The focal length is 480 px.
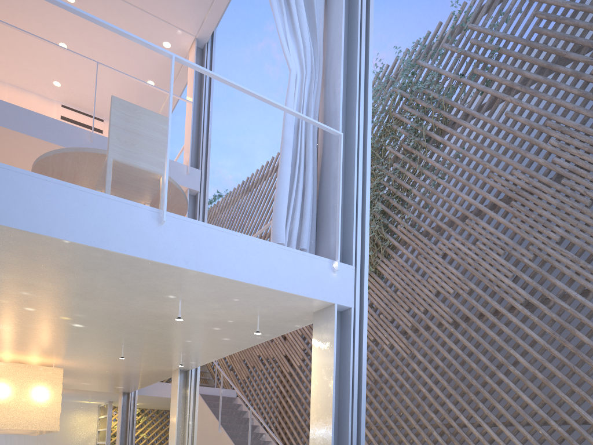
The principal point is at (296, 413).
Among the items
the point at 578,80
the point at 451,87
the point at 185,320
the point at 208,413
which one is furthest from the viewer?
the point at 208,413

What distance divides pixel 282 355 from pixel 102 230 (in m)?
3.78

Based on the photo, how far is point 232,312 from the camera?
1.95 metres

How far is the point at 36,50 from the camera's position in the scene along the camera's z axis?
3733mm

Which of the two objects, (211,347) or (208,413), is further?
(208,413)

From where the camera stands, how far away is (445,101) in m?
3.67

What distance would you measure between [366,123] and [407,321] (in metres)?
2.01

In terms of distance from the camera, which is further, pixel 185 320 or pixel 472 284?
pixel 472 284

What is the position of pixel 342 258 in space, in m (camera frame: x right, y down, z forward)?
(0.18, -0.63, 1.91)

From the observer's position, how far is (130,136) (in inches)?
61.7

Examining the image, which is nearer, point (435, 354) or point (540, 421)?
point (540, 421)

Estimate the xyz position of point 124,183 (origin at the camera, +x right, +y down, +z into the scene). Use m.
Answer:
(-0.61, -0.81, 1.67)

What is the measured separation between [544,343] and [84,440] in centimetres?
574

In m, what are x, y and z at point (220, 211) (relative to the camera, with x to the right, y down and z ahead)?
(-1.06, -2.83, 6.67)

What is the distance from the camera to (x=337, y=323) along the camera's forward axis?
1.89 metres

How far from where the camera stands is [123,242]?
1.39 meters

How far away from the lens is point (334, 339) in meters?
1.78

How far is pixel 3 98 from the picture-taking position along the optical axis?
407 centimetres

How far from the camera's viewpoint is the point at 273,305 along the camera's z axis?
1.84 metres

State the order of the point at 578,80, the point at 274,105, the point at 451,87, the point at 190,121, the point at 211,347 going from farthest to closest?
1. the point at 451,87
2. the point at 190,121
3. the point at 578,80
4. the point at 211,347
5. the point at 274,105

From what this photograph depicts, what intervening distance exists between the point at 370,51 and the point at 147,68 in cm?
278

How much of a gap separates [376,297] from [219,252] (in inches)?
108

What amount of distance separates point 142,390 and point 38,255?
3.91 metres
